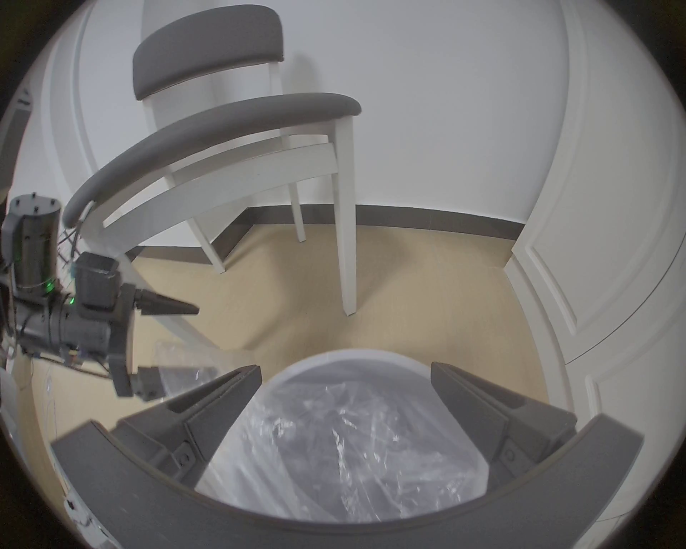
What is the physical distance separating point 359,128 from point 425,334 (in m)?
0.638

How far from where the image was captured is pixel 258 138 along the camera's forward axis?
539 mm

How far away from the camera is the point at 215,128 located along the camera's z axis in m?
0.112

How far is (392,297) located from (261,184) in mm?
429

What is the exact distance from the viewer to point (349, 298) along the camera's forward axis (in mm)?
425

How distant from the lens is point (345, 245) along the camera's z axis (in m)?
0.313

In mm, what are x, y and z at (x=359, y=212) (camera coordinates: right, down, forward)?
(68, -257, 726)

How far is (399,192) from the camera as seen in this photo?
63.5 cm

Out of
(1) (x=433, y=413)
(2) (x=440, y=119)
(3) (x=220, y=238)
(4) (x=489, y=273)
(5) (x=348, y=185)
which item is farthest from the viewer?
(3) (x=220, y=238)

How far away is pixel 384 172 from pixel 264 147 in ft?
1.317

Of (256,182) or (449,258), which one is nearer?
(256,182)

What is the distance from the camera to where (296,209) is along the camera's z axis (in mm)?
606

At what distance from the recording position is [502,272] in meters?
0.539

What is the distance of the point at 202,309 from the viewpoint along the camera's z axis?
505 mm

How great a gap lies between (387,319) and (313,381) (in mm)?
312

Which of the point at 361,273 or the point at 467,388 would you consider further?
the point at 361,273

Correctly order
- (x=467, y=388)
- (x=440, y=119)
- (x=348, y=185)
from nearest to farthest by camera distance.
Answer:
1. (x=467, y=388)
2. (x=348, y=185)
3. (x=440, y=119)

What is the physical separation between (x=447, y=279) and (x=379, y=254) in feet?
0.781

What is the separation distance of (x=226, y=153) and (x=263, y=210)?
1.279ft

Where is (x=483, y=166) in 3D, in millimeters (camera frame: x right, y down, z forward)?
(491, -382, 490)

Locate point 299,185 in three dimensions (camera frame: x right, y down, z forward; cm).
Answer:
(-17.1, -35.6, 67.4)

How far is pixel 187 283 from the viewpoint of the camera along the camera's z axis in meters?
0.586
